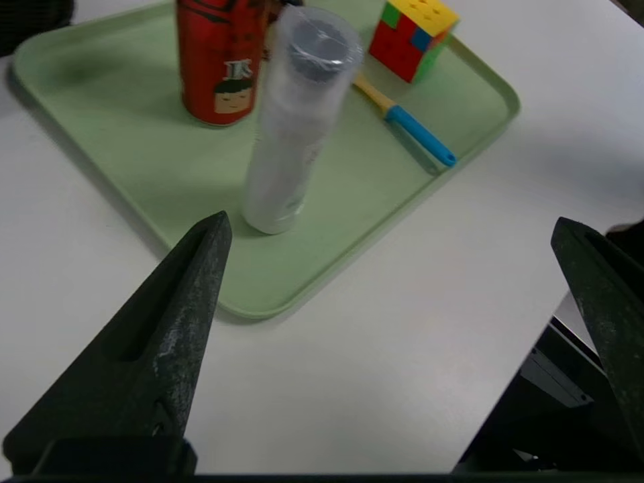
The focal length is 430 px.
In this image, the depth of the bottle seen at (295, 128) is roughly 21 cm.
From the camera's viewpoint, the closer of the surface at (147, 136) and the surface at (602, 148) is the surface at (147, 136).
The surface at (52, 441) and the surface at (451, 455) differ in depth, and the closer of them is the surface at (52, 441).
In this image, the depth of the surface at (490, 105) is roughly 44 cm.
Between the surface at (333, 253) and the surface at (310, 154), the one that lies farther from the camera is the surface at (333, 253).
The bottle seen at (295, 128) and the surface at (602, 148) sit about 41 cm from each other.
